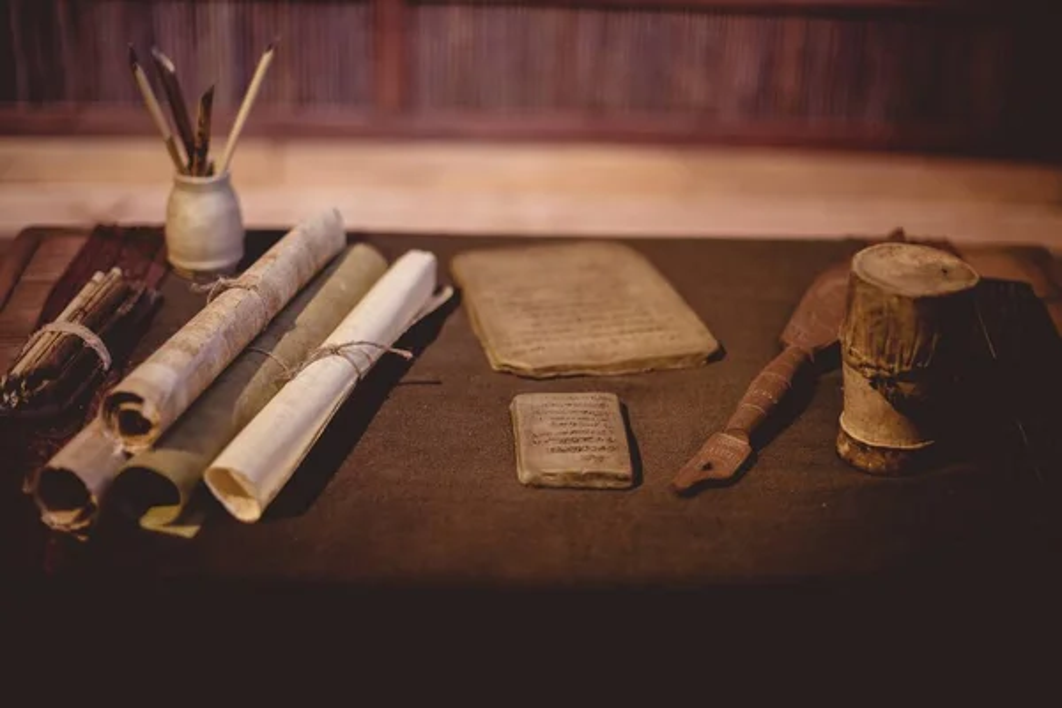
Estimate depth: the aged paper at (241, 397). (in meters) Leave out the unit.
1.55
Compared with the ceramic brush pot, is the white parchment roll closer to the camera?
yes
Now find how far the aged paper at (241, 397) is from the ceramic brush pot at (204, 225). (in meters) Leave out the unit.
0.33
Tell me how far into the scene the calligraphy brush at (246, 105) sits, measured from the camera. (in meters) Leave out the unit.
1.80
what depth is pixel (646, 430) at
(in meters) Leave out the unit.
1.62
